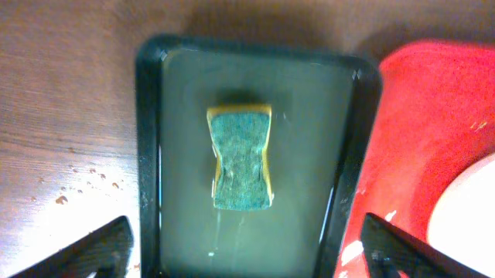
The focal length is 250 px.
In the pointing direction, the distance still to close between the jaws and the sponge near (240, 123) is 0.123 meters.
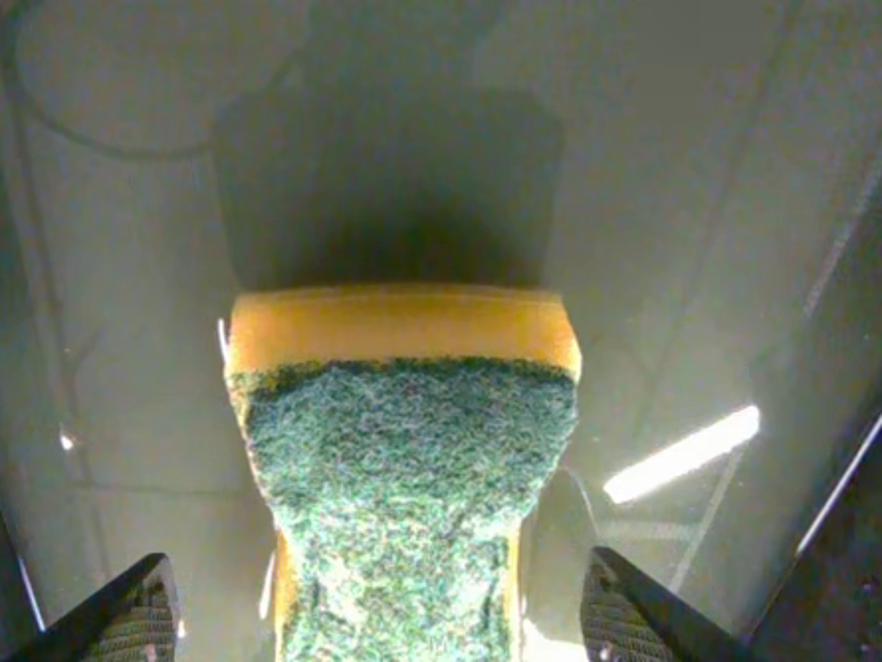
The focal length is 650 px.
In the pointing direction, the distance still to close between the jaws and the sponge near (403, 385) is 0.012 meters.
